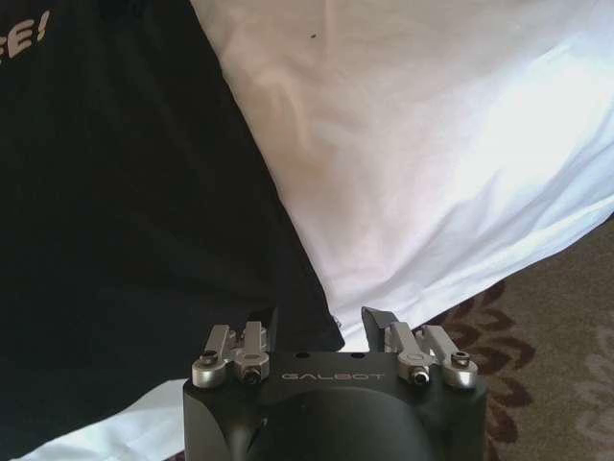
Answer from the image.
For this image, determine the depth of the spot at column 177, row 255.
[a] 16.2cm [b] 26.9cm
b
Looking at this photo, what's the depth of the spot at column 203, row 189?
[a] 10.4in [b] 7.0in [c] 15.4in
a
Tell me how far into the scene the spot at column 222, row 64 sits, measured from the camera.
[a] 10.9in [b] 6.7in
a
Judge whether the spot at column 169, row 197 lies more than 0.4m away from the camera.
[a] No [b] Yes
a
